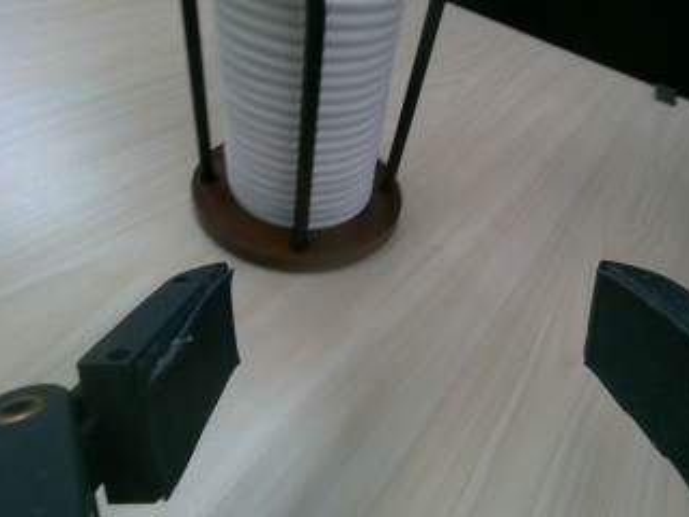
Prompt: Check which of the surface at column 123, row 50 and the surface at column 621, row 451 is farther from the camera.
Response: the surface at column 123, row 50

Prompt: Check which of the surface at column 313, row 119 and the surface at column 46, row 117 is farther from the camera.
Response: the surface at column 46, row 117

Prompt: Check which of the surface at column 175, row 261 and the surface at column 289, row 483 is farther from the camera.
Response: the surface at column 175, row 261

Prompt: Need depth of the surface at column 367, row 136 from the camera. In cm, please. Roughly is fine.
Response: 20 centimeters

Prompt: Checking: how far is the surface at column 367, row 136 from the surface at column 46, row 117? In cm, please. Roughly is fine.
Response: 19 centimeters

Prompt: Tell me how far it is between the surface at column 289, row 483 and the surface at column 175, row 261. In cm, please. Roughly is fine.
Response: 11 centimeters

